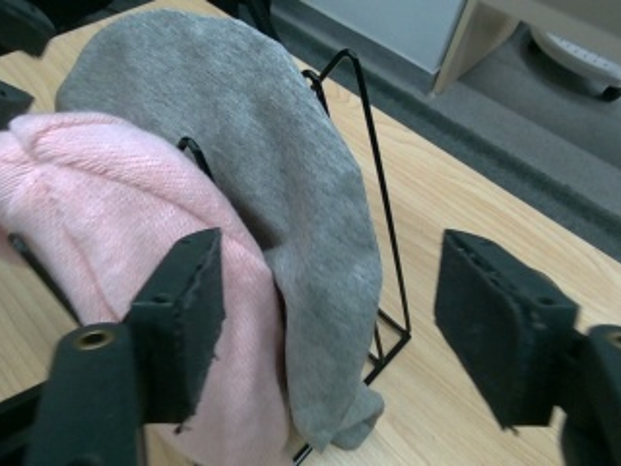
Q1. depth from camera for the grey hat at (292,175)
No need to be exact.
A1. 14 cm

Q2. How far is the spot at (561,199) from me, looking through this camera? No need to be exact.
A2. 122 cm

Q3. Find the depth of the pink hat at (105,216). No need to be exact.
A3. 12 cm

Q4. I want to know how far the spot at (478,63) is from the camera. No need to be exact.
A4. 159 cm

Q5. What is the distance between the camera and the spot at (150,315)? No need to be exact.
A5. 7 cm

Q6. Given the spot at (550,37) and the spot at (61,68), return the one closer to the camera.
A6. the spot at (61,68)

